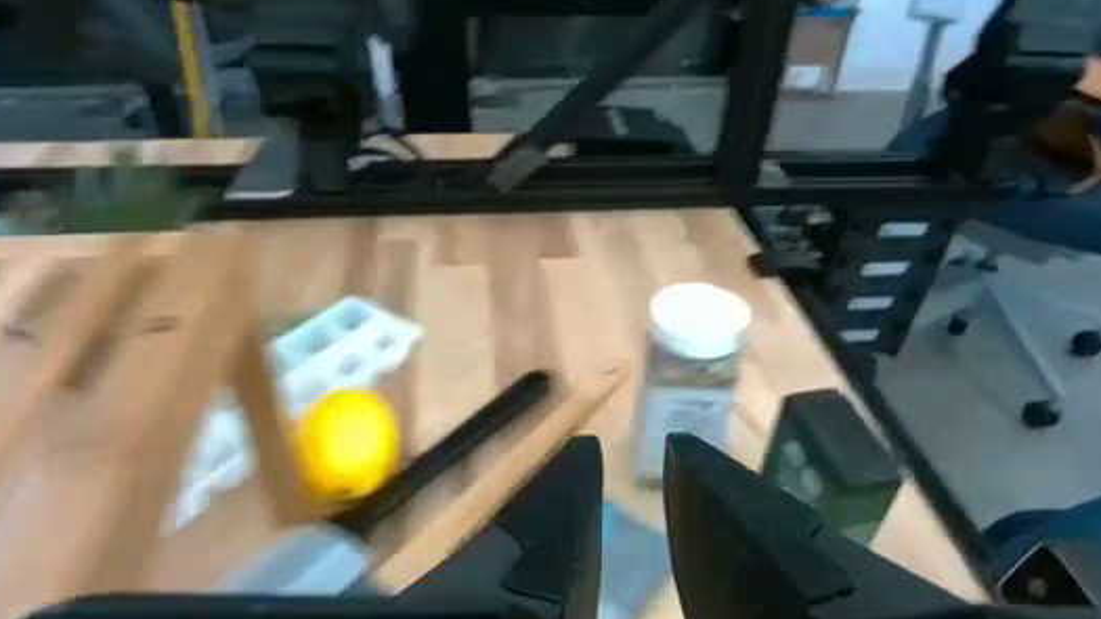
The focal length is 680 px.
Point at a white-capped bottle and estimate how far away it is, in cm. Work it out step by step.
Location: (693, 376)
Opposite edges: (644, 379), (736, 390)
Size in pixels = sqrt((736 - 644)^2 + (390 - 379)^2) = 93 px
True size ≈ 4.4 cm
Depth = focal length * true size / size in pixels = 680 * 4.4 / 93 = 32.2 cm
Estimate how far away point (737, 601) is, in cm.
6.9
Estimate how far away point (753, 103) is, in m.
0.579
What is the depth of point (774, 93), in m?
0.576
